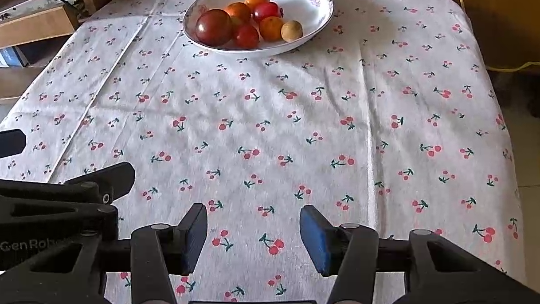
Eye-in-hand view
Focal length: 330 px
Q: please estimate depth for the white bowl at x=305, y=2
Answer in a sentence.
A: From the viewpoint of this photo, the white bowl at x=305, y=2 is 40.3 centimetres away.
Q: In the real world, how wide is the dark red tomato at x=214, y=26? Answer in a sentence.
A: The real-world width of the dark red tomato at x=214, y=26 is close to 4.1 centimetres.
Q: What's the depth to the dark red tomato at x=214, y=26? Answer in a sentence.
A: The range from the camera to the dark red tomato at x=214, y=26 is 33.9 centimetres.
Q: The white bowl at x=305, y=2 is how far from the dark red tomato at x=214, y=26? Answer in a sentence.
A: The straight-line distance between the dark red tomato at x=214, y=26 and the white bowl at x=305, y=2 is 13.9 centimetres.
